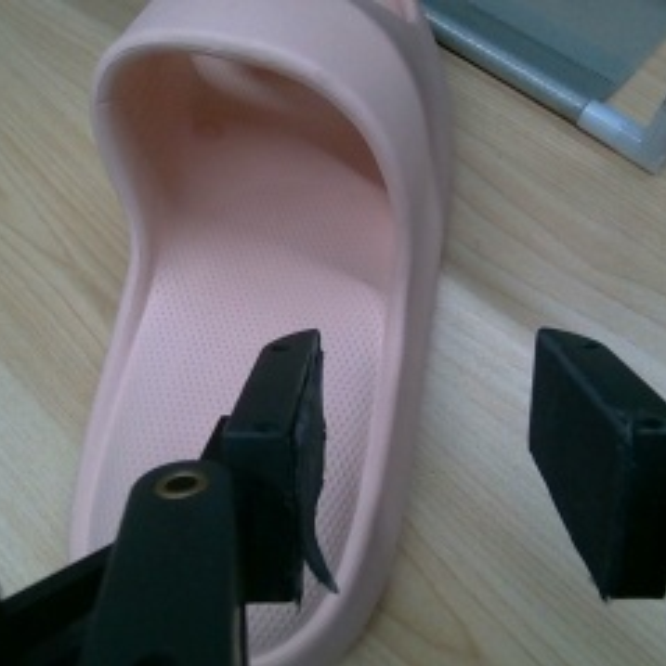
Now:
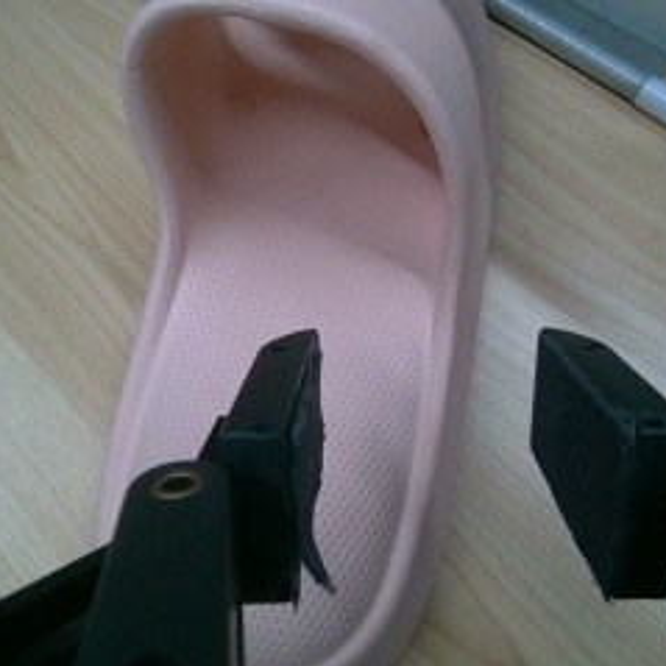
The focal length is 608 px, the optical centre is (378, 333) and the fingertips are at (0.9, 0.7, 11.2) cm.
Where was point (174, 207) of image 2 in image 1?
[143, 226]
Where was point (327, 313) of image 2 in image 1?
[287, 323]
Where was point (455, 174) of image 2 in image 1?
[400, 193]
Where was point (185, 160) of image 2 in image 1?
[154, 183]
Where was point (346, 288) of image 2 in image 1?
[305, 299]
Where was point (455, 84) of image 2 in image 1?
[400, 112]
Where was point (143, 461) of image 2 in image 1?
[115, 465]
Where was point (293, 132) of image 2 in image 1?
[258, 156]
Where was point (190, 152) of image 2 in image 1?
[160, 176]
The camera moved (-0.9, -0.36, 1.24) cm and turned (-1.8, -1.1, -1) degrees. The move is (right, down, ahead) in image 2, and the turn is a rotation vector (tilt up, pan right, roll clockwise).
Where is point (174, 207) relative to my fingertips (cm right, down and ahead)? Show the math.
In image 1: (143, 226)
Lens distortion: small
With the camera's turn undone = (143, 226) rotated by (1.8, 1.1, 1) degrees = (157, 203)
Shift in x = 157 − 174 = -17 px
Pixels from centre = 157 − 378 = -221 px
Depth = (focal length × move right − pixels from centre × move ahead) / shift = (608 × (-0.9) − (-221) × 1.24) / (-17) = (-547.2 − (-274.04)) / (-17) = -273.16 / (-17) = 16.1 cm
Right of the camera = (x − centre x) × depth / focal length = (174 − 378) × 16.1 / 608 = -5.4 cm
Down from the camera = (y − centre y) × depth / focal length = (207 − 333) × 16.1 / 608 = -3.3 cm
Offset = (right, down, depth) − fingertips = (-5.4, -3.3, 16.1) − (0.9, 0.7, 11.2) = (-6.3, -4.0, 4.9) cm
Between the fingers? no
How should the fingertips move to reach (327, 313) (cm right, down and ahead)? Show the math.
In image 1: (287, 323)
Lens distortion: small
With the camera's turn undone = (287, 323) rotated by (1.8, 1.1, 1) degrees = (299, 302)
Shift in x = 299 − 327 = -28 px
Pixels from centre = 299 − 378 = -79 px
Depth = (focal length × move right − pixels from centre × move ahead) / shift = (608 × (-0.9) − (-79) × 1.24) / (-28) = (-547.2 − (-97.96)) / (-28) = -449.24 / (-28) = 16.0 cm
Right of the camera = (x − centre x) × depth / focal length = (327 − 378) × 16.0 / 608 = -1.3 cm
Down from the camera = (y − centre y) × depth / focal length = (313 − 333) × 16.0 / 608 = -0.5 cm
Offset = (right, down, depth) − fingertips = (-1.3, -0.5, 16.0) − (0.9, 0.7, 11.2) = (-2.2, -1.2, 4.8) cm
Between the fingers? no
